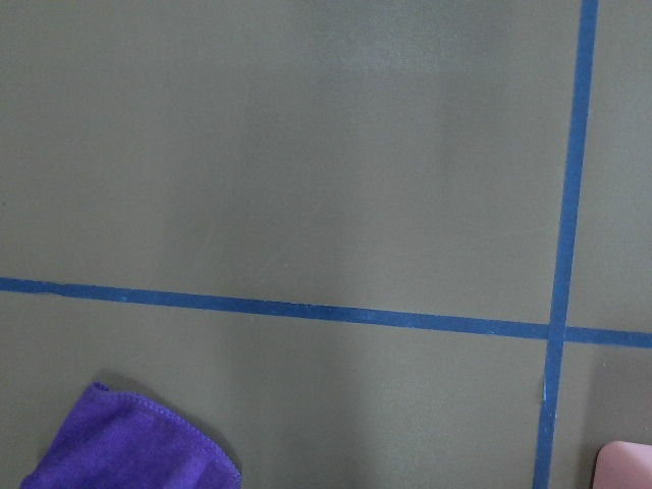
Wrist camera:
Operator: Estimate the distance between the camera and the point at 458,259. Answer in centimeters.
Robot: 30.4
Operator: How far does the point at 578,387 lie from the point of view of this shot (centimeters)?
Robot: 30.1
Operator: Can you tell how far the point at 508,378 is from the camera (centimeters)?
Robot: 30.5
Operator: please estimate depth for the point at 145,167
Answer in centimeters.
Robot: 31.9
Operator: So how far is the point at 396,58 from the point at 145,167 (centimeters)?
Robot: 18.2
